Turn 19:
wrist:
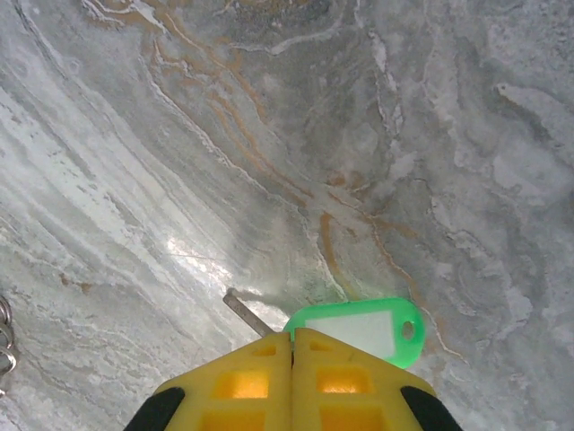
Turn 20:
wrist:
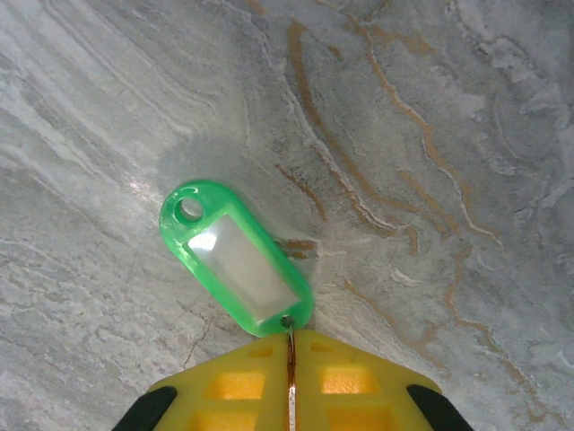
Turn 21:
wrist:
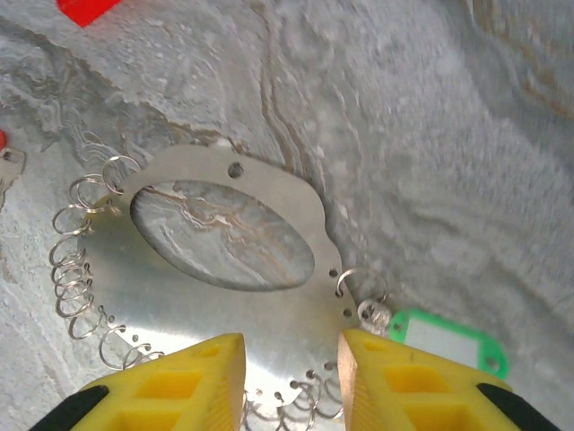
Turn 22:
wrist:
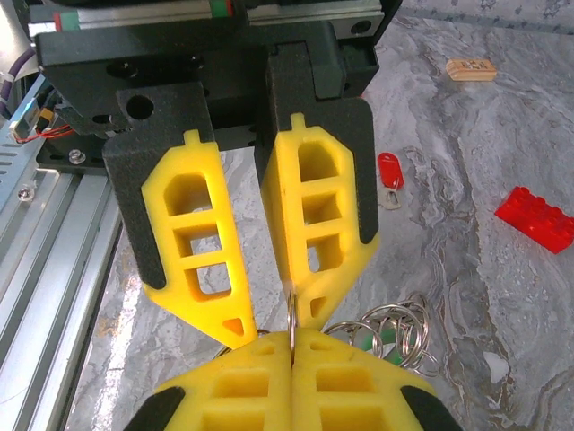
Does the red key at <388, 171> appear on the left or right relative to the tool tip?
To reach the red key at <388, 171>, the hand has to go right.
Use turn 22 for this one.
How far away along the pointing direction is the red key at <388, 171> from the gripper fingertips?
Along the tool axis, the red key at <388, 171> sits beyond the tool tip by 27.0 cm.
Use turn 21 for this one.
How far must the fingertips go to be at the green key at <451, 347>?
The green key at <451, 347> sits 9.6 cm from the gripper's fingertips.
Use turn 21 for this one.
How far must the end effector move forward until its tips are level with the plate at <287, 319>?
The along-axis distance from the fingertips to the plate at <287, 319> works out to 6.7 cm.
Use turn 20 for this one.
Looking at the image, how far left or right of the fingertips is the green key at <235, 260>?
I need to move sideways to line up with the green key at <235, 260>, and the move is 1.5 cm left.
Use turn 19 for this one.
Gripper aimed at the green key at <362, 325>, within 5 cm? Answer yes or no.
Yes.
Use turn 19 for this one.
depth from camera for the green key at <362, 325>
The depth of the green key at <362, 325> is 11.2 cm.
